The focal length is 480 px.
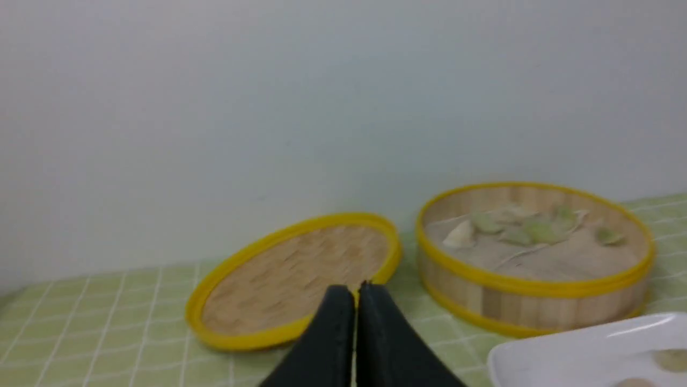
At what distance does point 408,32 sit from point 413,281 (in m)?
0.308

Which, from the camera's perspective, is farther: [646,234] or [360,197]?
[360,197]

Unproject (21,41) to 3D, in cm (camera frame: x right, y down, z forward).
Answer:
(-35.7, -17.5, 53.5)

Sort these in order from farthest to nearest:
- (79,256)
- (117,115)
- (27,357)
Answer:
(79,256), (117,115), (27,357)

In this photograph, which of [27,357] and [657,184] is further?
[657,184]

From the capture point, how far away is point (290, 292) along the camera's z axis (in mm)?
566

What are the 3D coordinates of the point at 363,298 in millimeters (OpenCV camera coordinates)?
(4, 22, 106)

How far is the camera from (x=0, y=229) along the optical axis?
2.042ft

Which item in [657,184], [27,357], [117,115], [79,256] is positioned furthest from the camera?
[657,184]

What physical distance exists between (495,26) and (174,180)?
17.97 inches

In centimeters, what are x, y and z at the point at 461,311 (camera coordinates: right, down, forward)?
(12.5, 12.0, 52.1)

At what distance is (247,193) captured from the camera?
65.4 centimetres

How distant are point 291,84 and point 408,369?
0.557 meters

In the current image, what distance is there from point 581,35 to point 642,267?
0.326 meters

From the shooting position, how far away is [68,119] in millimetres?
578

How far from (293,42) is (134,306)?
37.3 centimetres

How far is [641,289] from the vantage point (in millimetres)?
489

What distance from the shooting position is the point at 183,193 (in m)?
0.641

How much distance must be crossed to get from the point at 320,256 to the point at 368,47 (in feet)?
0.881

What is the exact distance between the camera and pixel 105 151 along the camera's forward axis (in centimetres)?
60.2

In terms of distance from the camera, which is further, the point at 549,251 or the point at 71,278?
the point at 71,278

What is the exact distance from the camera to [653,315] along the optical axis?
0.477 m

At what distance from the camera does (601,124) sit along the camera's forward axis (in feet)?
2.295
